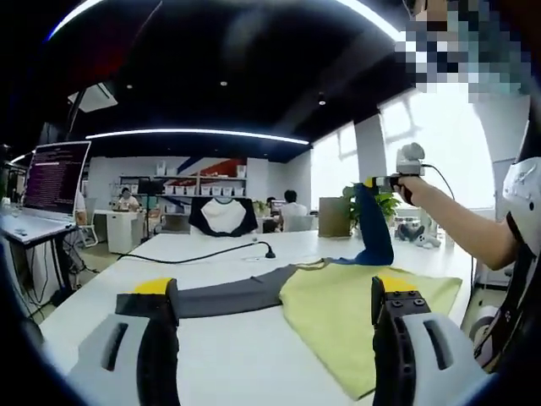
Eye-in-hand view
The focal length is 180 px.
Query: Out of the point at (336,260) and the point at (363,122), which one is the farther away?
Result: The point at (363,122)
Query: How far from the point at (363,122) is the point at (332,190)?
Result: 5 feet
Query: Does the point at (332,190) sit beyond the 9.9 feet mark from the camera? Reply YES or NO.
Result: YES
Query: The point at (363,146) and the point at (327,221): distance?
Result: 8 feet
